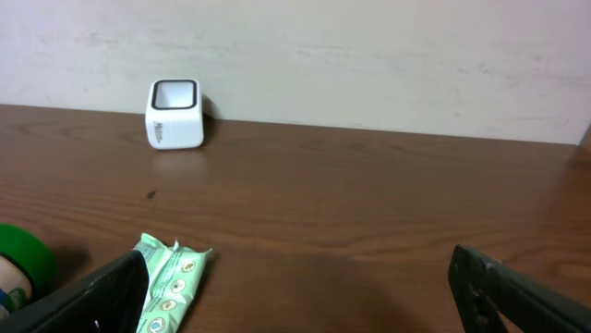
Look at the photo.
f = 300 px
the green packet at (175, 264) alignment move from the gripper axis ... left by 10.6 centimetres / down by 12.1 centimetres
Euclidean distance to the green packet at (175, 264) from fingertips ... 20.9 centimetres
